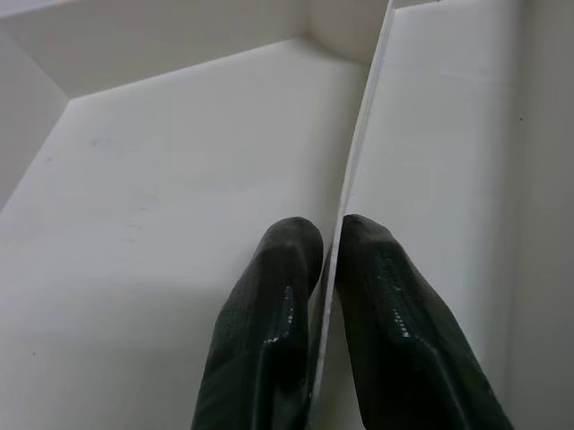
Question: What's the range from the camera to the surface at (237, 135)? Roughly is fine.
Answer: That's 0.16 metres.

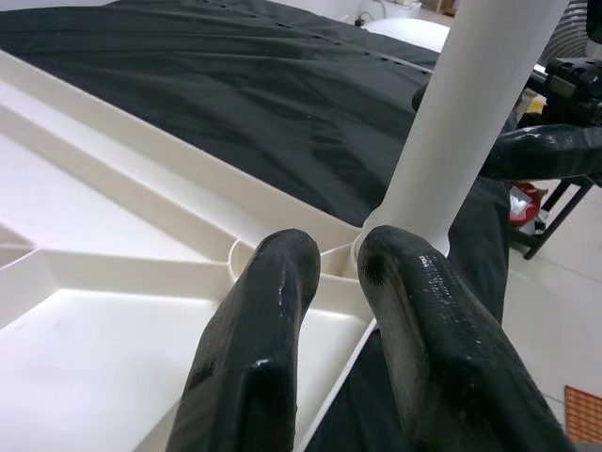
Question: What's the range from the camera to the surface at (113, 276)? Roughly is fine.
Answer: That's 0.20 metres.

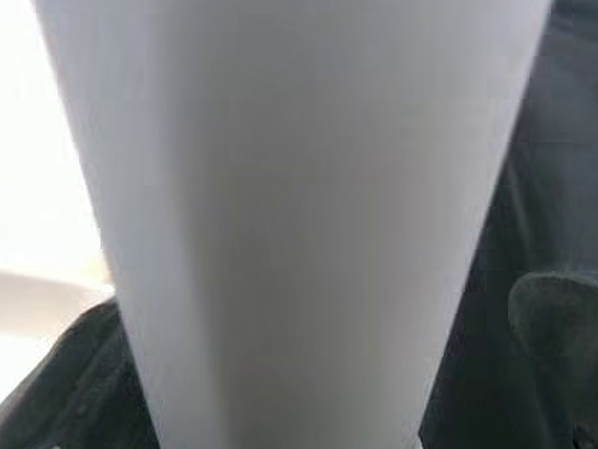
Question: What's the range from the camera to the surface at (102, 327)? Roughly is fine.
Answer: That's 0.07 metres.

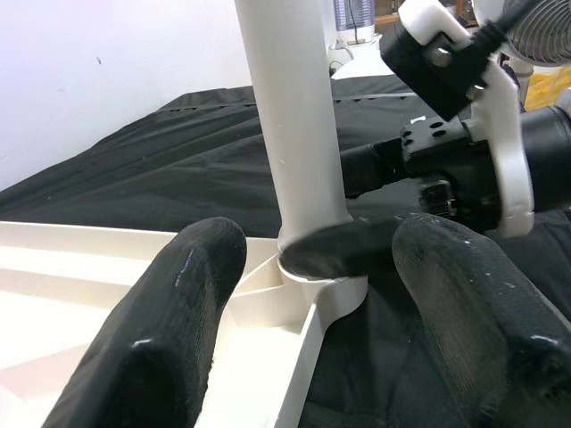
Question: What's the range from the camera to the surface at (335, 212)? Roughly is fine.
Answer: That's 0.19 metres.

